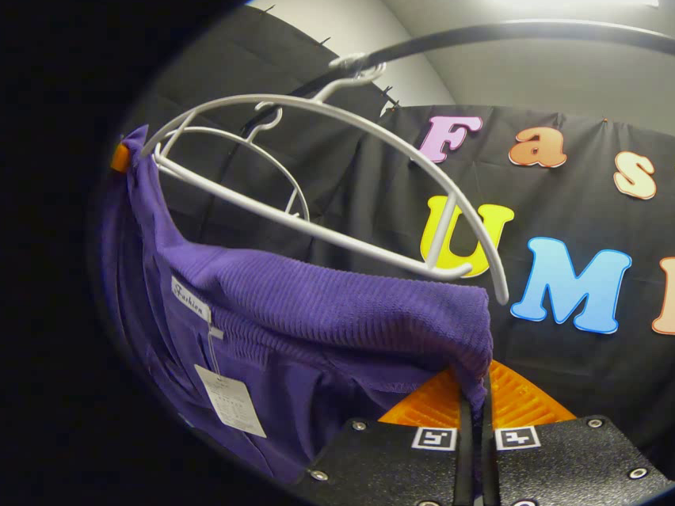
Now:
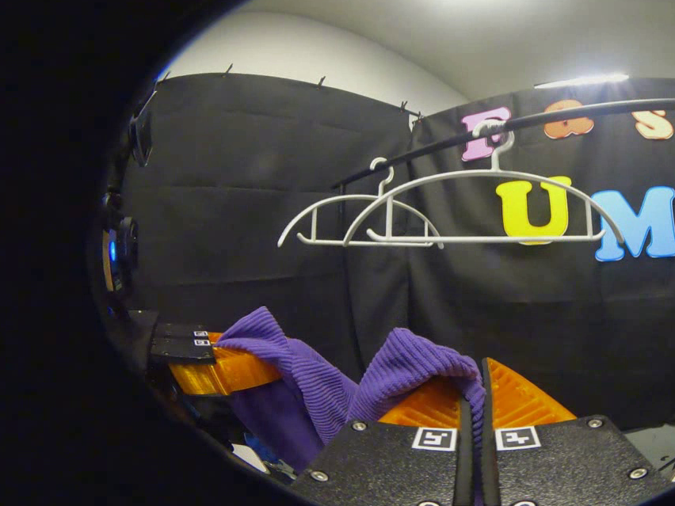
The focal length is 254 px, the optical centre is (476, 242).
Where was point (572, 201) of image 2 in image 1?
[503, 238]
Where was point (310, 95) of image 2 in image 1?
[306, 50]
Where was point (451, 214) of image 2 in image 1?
[373, 214]
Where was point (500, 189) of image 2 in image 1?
[433, 201]
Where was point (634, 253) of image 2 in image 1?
[559, 318]
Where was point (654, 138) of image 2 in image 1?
[629, 195]
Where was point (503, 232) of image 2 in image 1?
[417, 250]
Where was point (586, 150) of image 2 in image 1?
[545, 187]
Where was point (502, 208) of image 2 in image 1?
[427, 223]
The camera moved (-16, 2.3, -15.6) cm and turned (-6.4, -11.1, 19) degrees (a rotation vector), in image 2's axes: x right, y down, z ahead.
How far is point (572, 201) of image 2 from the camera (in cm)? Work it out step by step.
Match in image 1: (503, 238)
Lens distortion: too large to triangulate
Estimated depth ≈ 97.9 cm
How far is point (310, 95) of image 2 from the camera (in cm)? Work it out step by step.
Match in image 1: (306, 50)
Lens distortion: too large to triangulate
Estimated depth ≈ 82.8 cm
